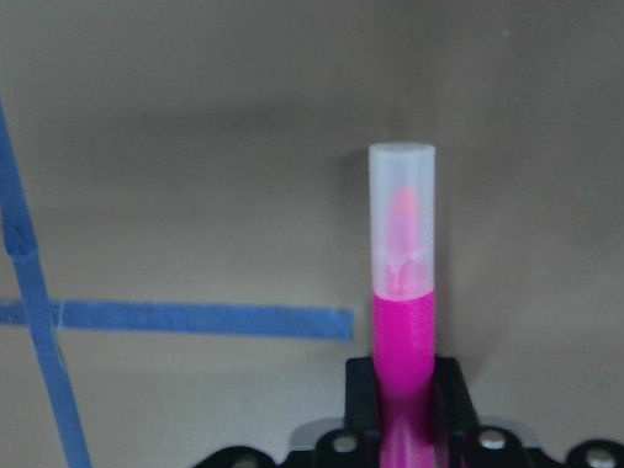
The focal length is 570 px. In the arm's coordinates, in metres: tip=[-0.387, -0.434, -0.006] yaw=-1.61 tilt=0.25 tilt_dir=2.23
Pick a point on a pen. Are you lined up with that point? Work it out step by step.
Pen: pixel (401, 166)
Going straight down, the gripper lands at: (401, 393)
Offset right in the picture ≈ 0.002 m
Offset up in the picture ≈ 0.069 m
Picture right, in the arm's axes = (cos(yaw), sin(yaw)) = (cos(-1.61), sin(-1.61)) = (-0.039, -0.999)
Picture up, in the arm's axes = (-sin(yaw), cos(yaw)) = (0.999, -0.039)
Move = offset right × picture right + offset up × picture up = 0.002 × (-0.039, -0.999) + 0.069 × (0.999, -0.039) = (0.069, -0.005) m
Goal = tip + move = (-0.387, -0.434) + (0.069, -0.005) = (-0.318, -0.439) m
Length of the move = √(0.069² + (-0.005)²) = 0.069 m
Lined up (within 0.02 m)? 0.069 ≥ 0.02, so no
